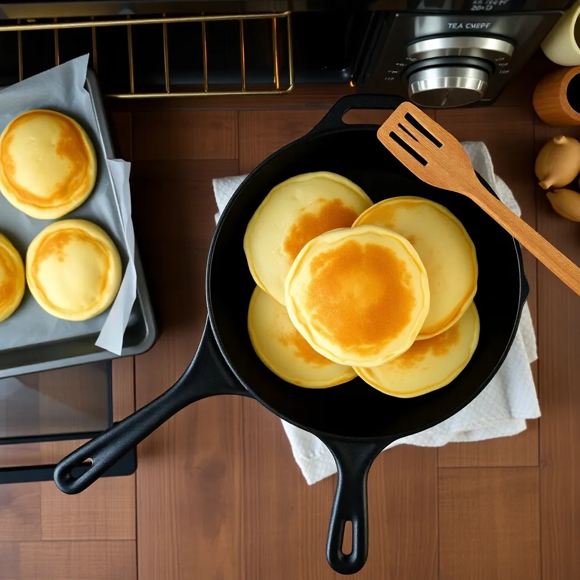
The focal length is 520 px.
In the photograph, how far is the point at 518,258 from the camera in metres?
0.44

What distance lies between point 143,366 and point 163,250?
14cm

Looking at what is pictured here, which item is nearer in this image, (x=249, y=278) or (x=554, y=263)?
(x=554, y=263)

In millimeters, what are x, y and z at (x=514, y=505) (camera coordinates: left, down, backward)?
(-281, 271, -656)

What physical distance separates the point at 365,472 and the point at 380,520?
11.4 inches

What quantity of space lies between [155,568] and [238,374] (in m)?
0.39

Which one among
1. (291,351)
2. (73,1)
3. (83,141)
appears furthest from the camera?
(83,141)

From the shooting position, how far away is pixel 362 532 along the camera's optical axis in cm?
41

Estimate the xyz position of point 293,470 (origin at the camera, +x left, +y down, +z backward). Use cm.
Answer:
(0, 23, -65)

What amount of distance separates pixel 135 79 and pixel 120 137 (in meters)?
0.10

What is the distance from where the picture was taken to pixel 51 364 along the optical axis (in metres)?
0.55

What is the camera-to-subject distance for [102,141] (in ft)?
1.82

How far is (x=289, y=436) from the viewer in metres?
0.61

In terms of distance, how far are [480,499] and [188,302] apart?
441 millimetres

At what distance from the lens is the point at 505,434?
2.05ft

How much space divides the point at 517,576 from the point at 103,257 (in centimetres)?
64

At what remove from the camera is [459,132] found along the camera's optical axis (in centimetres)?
63

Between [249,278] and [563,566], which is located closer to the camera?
[249,278]

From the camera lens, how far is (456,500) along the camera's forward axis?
2.15 feet

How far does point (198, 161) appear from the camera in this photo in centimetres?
64

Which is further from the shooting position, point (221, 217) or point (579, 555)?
point (579, 555)

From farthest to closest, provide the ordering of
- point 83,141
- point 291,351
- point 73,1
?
1. point 83,141
2. point 291,351
3. point 73,1

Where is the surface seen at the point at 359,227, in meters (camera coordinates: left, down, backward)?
(-0.06, -0.05, -0.42)
